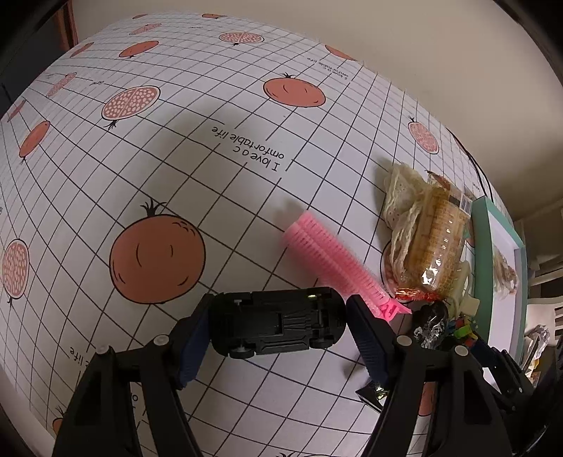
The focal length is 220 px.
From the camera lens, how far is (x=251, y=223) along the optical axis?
14.4 cm

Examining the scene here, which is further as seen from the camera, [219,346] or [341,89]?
[341,89]

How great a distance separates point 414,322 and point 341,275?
3.60 inches

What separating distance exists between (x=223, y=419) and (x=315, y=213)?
0.162 m

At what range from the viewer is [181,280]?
0.124 meters

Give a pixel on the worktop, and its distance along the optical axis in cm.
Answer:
(175, 148), 14.7 cm

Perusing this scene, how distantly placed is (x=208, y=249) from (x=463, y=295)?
22.9cm

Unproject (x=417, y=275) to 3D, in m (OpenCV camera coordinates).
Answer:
(0.098, 0.025, 0.132)

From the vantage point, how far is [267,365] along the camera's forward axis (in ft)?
0.398

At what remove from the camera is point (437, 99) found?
0.285 metres

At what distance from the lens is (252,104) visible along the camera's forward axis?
17.7 centimetres

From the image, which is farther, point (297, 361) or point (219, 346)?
point (297, 361)

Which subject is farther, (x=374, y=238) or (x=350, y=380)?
(x=374, y=238)

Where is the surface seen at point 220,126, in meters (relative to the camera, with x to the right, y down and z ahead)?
(-0.052, -0.099, 0.162)

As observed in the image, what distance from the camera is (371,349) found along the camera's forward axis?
7.5 cm

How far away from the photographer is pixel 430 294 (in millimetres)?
135

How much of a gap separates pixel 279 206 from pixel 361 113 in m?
0.171

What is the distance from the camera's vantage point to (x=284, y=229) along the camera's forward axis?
5.87 inches
